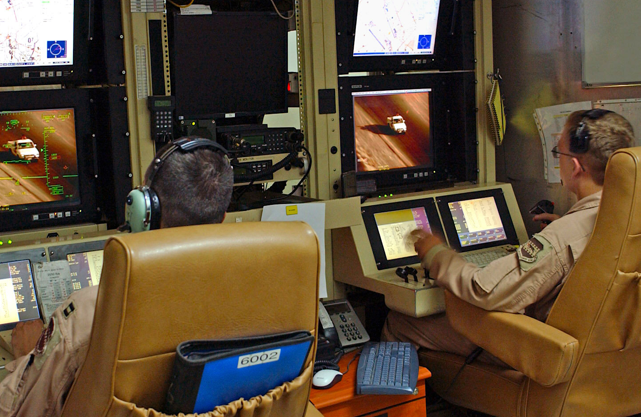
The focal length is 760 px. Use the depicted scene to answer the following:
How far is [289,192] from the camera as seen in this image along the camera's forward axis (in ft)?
10.8

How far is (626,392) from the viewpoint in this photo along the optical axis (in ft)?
8.40

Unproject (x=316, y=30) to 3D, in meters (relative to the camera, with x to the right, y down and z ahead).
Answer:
(-0.02, -0.73, 3.11)

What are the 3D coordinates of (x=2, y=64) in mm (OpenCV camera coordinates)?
(-1086, -491, 2571)

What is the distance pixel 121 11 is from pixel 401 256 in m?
1.45

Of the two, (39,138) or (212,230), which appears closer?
(212,230)

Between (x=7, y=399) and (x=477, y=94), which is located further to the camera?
(x=477, y=94)

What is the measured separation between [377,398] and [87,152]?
53.1 inches

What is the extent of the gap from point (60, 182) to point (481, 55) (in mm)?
1968

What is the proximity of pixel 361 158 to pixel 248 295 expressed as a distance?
6.07 feet

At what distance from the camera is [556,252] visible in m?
2.50

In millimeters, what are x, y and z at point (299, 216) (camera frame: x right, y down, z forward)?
(-76, 29, 2790)

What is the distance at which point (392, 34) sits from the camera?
3340 millimetres

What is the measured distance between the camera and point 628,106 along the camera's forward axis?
3207 millimetres

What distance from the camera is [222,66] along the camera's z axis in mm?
2906

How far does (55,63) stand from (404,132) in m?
1.54

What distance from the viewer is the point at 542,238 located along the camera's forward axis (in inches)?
99.1

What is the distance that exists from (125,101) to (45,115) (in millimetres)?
286

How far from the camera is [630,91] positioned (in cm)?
322

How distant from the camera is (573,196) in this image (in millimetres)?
3488

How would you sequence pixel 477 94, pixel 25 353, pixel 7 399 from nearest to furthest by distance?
pixel 7 399 < pixel 25 353 < pixel 477 94

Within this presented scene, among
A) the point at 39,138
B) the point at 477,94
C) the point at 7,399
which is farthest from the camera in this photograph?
the point at 477,94
